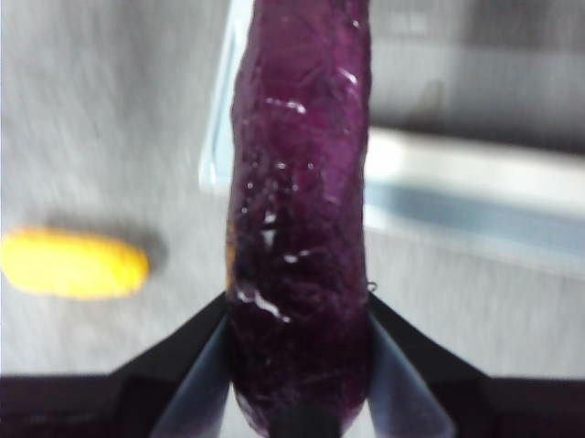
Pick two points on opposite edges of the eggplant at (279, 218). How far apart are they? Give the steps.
Actual span ≈ 3.2 cm
Edges: (228, 218), (362, 218)
Apparent span = 362 - 228 = 134 px
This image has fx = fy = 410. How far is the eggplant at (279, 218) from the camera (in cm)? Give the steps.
Depth = focal length · actual span / apparent span = 410 · 3.2 / 134 = 9.8 cm
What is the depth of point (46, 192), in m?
0.35
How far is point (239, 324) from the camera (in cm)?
9.8
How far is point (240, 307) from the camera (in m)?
0.10
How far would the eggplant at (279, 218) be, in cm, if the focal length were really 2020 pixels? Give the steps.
Depth = focal length · actual span / apparent span = 2020 · 3.2 / 134 = 48.2 cm
